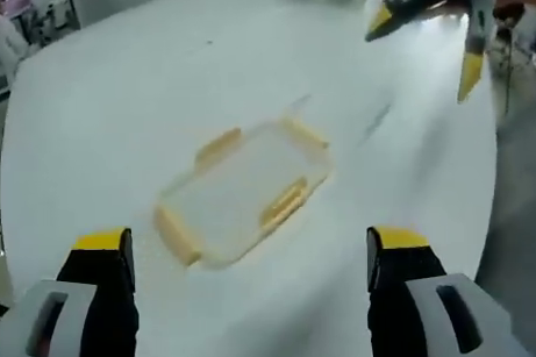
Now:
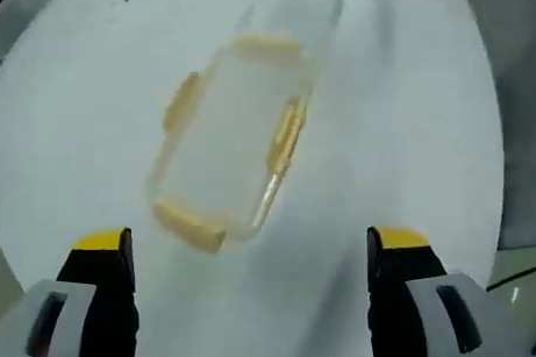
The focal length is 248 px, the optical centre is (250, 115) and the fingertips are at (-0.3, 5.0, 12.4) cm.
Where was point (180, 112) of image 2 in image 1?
[212, 154]
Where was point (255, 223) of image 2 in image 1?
[230, 259]
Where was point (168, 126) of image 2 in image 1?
[199, 159]
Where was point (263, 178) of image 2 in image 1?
[252, 228]
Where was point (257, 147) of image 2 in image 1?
[256, 204]
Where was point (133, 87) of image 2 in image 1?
[185, 116]
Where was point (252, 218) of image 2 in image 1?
[230, 254]
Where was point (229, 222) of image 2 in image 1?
[209, 250]
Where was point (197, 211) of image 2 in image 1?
[187, 230]
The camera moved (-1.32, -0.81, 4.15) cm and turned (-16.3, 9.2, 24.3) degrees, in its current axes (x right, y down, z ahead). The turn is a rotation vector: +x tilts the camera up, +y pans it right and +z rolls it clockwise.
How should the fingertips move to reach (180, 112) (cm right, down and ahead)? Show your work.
Same point in image 1: (212, 154)
Lens distortion: small
Without the rotation = (212, 154) rotated by (16.3, -9.2, -24.3) degrees = (177, 106)
Disparity in y = 106 - 112 = -6 px, too small to triangulate
Depth by eye ~ 21.5 cm
Right of the camera = (x - centre x) * depth / focal length = (180 - 250) * 21.5 / 248 = -6.1 cm
Down from the camera = (y - centre y) * depth / focal length = (112 - 115) * 21.5 / 248 = -0.3 cm
Offset = (right, down, depth) - fingertips = (-6.1, -0.3, 21.5) - (-0.3, 5.0, 12.4) = (-5.8, -5.3, 9.1) cm
If I closed now, would that point be between the fingertips? no
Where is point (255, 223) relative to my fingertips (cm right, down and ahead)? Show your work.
Same point in image 1: (230, 259)
Lens distortion: too large to triangulate
Depth by eye ~ 17.6 cm
Right of the camera ~ 0.3 cm
Down from the camera ~ 8.3 cm
Offset = (right, down, depth) - fingertips = (0.3, 8.3, 17.6) - (-0.3, 5.0, 12.4) = (0.6, 3.3, 5.2) cm
If I closed now, would that point be between the fingertips? no
